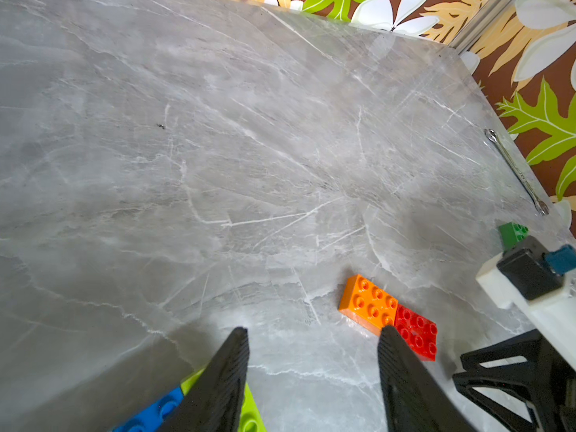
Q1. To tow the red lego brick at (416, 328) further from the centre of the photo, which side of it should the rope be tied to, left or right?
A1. right

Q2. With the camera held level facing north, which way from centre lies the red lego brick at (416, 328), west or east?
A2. east

